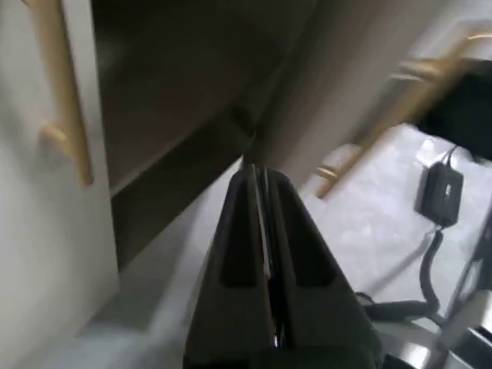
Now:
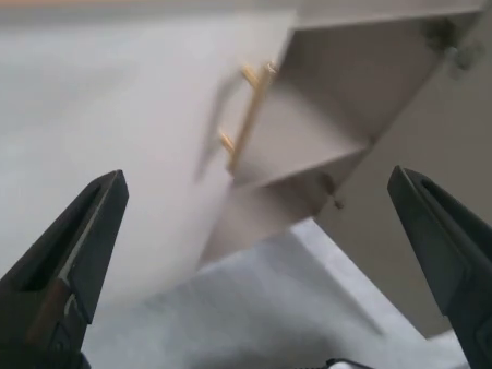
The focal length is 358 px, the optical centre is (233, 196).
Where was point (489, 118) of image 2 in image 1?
out of view
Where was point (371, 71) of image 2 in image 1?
out of view
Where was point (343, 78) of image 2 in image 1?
out of view
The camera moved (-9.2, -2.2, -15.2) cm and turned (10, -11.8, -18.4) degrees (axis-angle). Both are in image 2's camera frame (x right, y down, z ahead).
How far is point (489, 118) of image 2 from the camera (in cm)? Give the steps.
Same point in image 1: out of view, so can't triangulate
Depth ≈ 60.2 cm
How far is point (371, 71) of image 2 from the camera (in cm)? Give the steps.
Same point in image 1: out of view, so can't triangulate
Depth ≈ 72.9 cm
